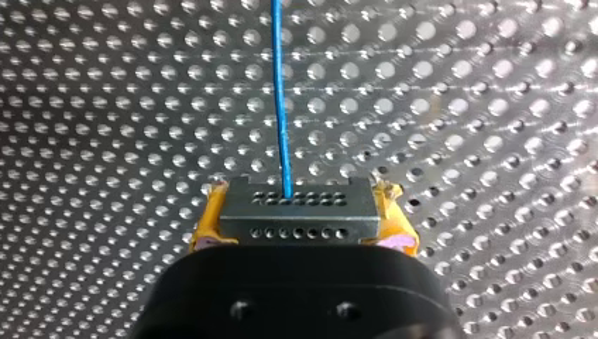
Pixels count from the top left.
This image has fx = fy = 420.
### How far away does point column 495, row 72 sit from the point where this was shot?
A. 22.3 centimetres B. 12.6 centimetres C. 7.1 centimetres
A.

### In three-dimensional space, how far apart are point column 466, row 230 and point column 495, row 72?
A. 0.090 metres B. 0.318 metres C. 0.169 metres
A.

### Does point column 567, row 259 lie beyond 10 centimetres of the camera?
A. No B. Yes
B.

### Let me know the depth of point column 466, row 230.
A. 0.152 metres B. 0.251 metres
B.

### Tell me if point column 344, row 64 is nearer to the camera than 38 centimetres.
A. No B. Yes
B.

